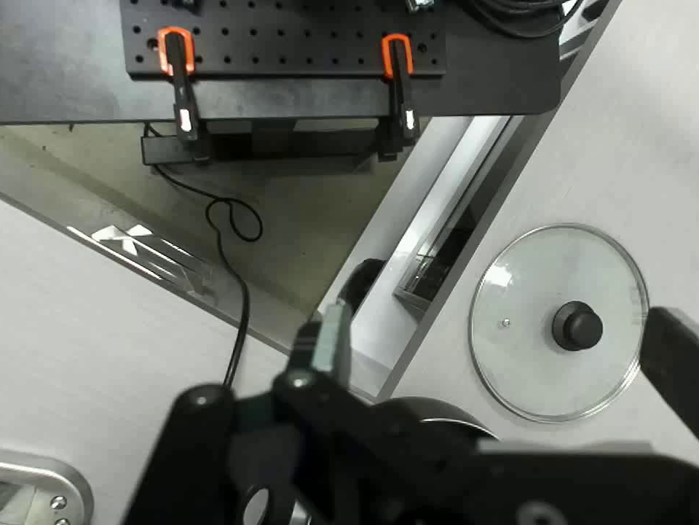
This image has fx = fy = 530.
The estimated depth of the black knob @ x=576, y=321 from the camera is 64.4 cm.
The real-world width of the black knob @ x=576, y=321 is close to 5.9 cm.
